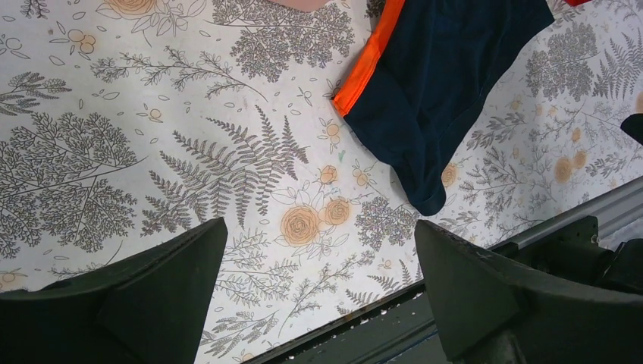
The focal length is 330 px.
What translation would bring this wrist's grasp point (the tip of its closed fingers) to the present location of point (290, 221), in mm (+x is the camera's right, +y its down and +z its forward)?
(-29, 16, 166)

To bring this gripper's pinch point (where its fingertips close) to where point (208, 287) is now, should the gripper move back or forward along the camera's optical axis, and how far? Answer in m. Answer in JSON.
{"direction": "back", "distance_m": 0.021}

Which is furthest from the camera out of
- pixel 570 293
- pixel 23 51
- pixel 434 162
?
pixel 434 162

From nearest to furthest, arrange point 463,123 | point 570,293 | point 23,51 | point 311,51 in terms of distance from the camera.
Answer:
point 570,293, point 23,51, point 311,51, point 463,123

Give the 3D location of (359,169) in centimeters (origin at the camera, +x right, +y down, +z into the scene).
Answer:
(3.7, -1.6, 33.8)

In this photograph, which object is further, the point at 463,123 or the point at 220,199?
the point at 463,123

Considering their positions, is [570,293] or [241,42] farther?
[241,42]

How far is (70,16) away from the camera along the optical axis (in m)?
0.231

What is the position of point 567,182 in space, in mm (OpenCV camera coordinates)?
(364, -5, 480)

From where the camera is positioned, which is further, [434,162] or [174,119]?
[434,162]

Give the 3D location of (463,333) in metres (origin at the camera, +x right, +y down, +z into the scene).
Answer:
(0.043, 0.045, 0.098)

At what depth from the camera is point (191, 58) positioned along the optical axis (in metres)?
0.265

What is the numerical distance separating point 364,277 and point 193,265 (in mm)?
270

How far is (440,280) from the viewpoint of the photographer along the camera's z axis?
0.384ft

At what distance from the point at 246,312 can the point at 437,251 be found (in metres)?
0.241

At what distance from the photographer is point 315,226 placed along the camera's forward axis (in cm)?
32.7

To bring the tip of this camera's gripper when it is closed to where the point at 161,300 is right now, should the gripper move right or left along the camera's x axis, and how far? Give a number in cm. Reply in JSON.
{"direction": "left", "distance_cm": 4.3}

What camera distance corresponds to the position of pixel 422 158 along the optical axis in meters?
0.321

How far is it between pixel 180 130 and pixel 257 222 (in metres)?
0.104

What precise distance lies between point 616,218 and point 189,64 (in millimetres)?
677

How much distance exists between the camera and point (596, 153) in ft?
1.637

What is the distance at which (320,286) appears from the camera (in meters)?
0.337

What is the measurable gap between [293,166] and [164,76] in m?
0.131

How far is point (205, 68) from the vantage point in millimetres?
270

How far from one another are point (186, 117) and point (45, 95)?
0.308ft

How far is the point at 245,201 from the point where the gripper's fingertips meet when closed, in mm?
162

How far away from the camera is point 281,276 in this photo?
1.046 ft
